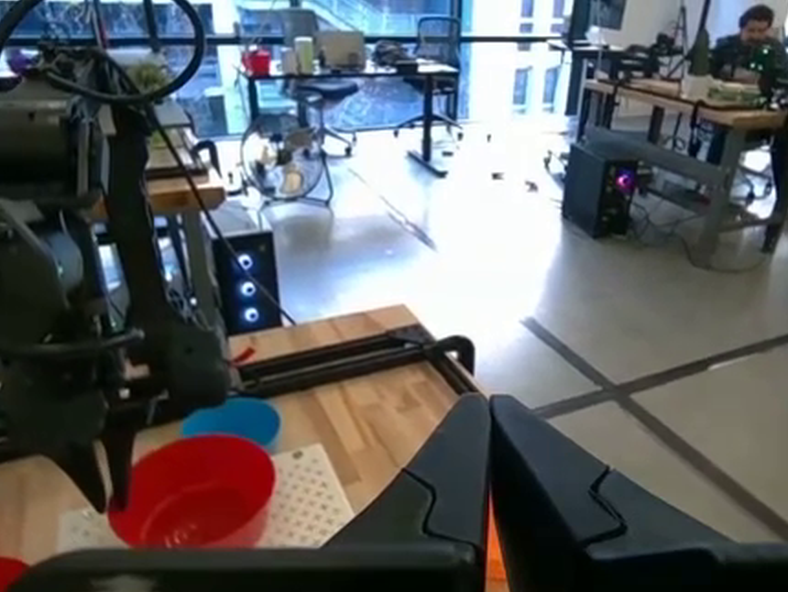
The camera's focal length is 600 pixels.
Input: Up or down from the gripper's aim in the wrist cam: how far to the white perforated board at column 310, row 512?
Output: Down: 25.9 cm.
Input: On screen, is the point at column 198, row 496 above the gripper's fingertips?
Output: No.
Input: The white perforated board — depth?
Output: Around 48.8 cm.
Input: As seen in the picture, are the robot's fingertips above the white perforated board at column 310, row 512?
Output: Yes.
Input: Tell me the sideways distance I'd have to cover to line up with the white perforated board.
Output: Left: 12.2 cm.
